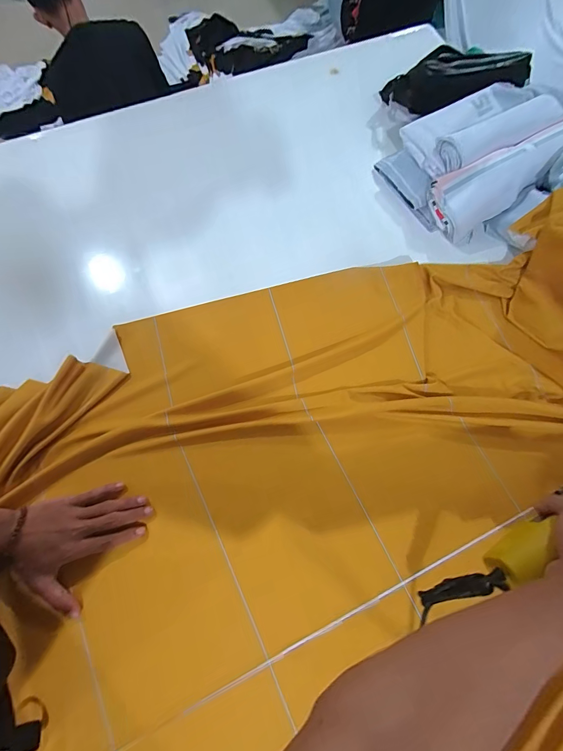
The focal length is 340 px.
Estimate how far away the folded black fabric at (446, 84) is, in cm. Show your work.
Endpoints: (380, 98), (531, 53)
Physical size: about 29.7 cm
Size in the image = sqrt((531 - 380)^2 + (98 - 53)^2) = 158 px
Depth = focal length * physical size / size in the image = 340 * 29.7 / 158 = 63.9 cm
